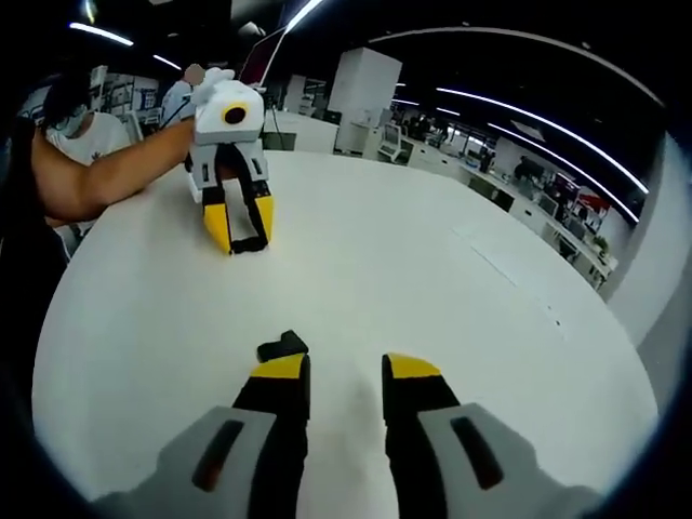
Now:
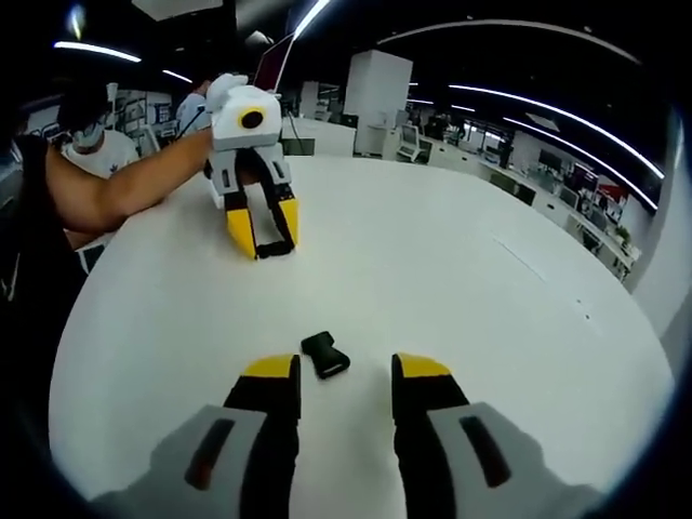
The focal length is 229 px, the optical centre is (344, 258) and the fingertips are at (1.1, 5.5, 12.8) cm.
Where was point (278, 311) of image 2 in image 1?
[251, 309]
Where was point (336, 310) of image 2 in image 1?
[309, 310]
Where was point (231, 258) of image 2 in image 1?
[207, 253]
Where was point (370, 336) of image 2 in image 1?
[344, 337]
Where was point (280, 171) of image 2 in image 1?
[258, 168]
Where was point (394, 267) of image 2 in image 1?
[367, 268]
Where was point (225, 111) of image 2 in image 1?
[210, 105]
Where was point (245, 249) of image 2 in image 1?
[221, 244]
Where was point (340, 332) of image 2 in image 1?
[312, 332]
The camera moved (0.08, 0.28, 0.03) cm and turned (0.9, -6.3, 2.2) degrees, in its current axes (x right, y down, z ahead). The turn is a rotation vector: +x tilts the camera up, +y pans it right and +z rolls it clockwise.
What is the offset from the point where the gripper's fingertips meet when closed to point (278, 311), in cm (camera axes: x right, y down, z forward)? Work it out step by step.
Match in image 1: (251, 309)
Lens distortion: small
Without the rotation = (251, 309) rotated by (-0.9, 6.3, -2.2) degrees = (281, 314)
Parallax in x = 281 − 278 = 3 px, too small to triangulate
Estimated depth ≈ 15.9 cm
Right of the camera ≈ -4.8 cm
Down from the camera ≈ 3.9 cm
Offset = (right, down, depth) − fingertips = (-4.8, 3.9, 15.9) − (1.1, 5.5, 12.8) = (-5.9, -1.6, 3.1) cm
If I closed now, would that point be between the fingertips? no
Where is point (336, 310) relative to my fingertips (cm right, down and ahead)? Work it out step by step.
Match in image 1: (309, 310)
Lens distortion: small
Without the rotation = (309, 310) rotated by (-0.9, 6.3, -2.2) degrees = (336, 314)
Parallax in y = 314 − 310 = 4 px, too small to triangulate
Estimated depth ≈ 16.8 cm
Right of the camera = (x − centre x) × depth ÷ focal length = (336 − 344) × 16.8 ÷ 229 = -0.6 cm
Down from the camera = (y − centre y) × depth ÷ focal length = (310 − 258) × 16.8 ÷ 229 = 3.8 cm
Offset = (right, down, depth) − fingertips = (-0.6, 3.8, 16.8) − (1.1, 5.5, 12.8) = (-1.7, -1.7, 4.0) cm
If I closed now, would that point be between the fingertips? no
